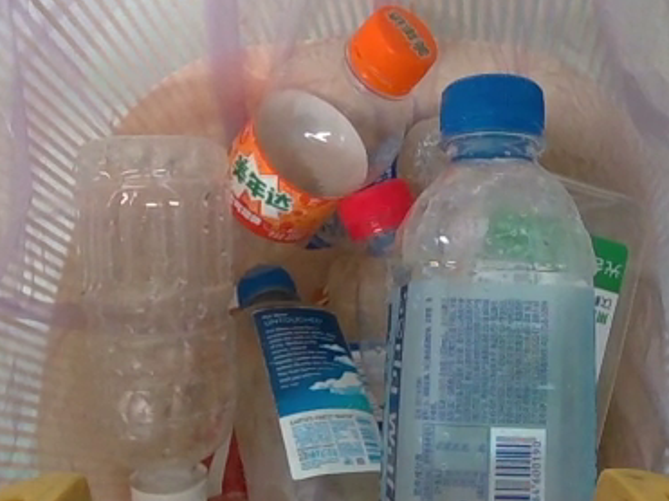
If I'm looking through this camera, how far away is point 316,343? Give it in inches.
Around 12.1 in.
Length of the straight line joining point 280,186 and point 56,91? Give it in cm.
Around 9.4 cm.
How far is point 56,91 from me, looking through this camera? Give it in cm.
Around 26.6 cm.
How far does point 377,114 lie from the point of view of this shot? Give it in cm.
Around 29.9 cm.
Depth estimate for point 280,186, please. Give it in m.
Around 0.300 m.
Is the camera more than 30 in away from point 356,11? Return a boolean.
False
